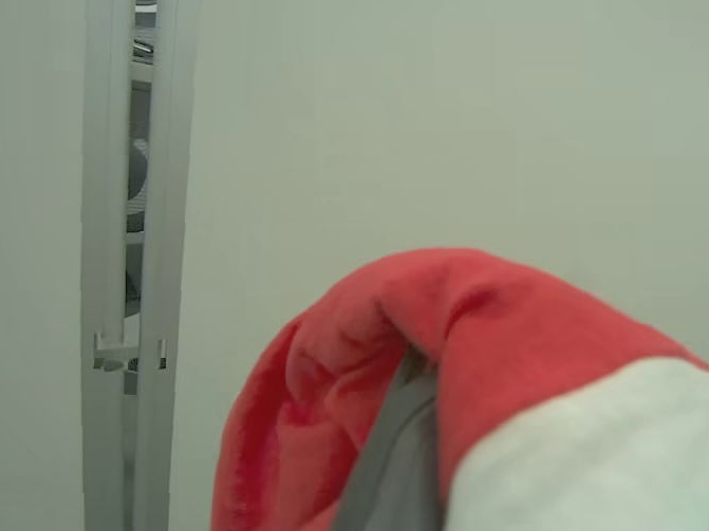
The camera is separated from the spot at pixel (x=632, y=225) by 28.5 in.
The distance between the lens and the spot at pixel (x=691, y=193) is 29.6 in.
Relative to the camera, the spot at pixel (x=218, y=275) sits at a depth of 21.9 in.
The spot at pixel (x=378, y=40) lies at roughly 21.6 in from the camera.
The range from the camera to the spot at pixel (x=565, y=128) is 25.4 in.
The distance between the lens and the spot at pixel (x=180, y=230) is 21.1 in.
